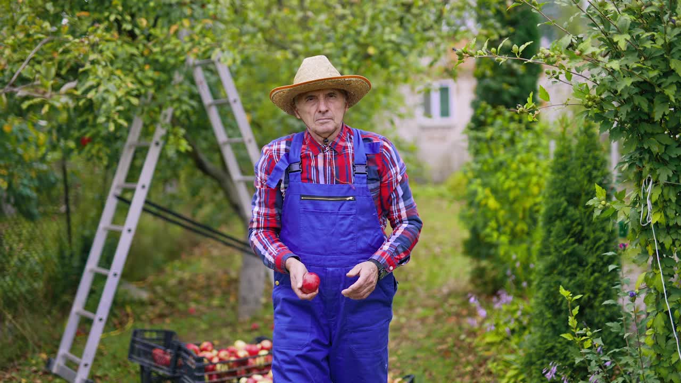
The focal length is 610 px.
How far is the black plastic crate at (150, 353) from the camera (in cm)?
390.8
